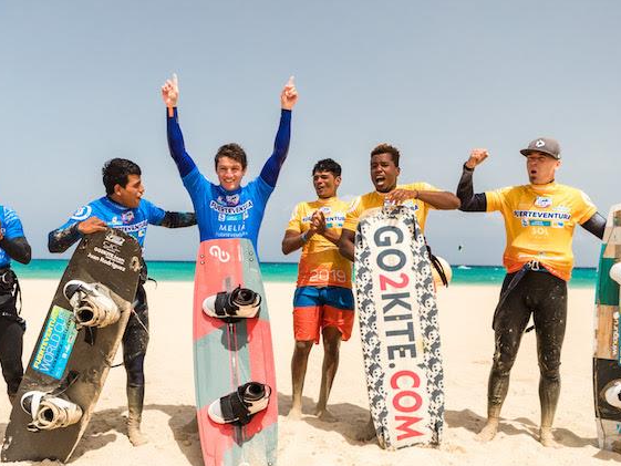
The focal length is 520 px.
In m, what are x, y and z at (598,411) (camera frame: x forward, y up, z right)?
(4.34, -1.44, 2.30)

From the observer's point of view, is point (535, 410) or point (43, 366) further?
point (535, 410)

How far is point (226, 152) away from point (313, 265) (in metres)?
1.29

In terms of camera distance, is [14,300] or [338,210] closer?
[14,300]

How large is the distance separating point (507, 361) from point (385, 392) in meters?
1.04

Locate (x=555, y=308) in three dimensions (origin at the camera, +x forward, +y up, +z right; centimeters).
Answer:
(420, -59, 189)

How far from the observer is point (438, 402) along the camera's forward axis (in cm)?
410

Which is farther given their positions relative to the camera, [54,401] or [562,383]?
[562,383]

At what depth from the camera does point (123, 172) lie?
12.9 ft

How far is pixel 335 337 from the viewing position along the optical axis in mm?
4671

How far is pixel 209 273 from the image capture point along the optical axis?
13.1 ft

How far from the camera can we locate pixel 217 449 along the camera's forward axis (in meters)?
3.51

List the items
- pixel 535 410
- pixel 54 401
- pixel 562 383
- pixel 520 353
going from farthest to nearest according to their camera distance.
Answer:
pixel 520 353 → pixel 562 383 → pixel 535 410 → pixel 54 401

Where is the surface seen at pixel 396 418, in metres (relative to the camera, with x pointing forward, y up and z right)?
(4.05, -1.44, 0.66)

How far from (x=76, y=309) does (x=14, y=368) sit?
731 millimetres

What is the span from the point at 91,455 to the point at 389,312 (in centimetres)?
252

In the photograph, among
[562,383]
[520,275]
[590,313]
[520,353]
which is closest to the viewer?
[520,275]

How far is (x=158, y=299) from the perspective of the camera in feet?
50.7

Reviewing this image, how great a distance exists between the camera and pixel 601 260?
4501mm

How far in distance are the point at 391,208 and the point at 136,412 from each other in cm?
264

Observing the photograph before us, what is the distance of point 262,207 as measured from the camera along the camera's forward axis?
4274 millimetres

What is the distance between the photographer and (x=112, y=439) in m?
4.02

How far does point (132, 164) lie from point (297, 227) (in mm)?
1605
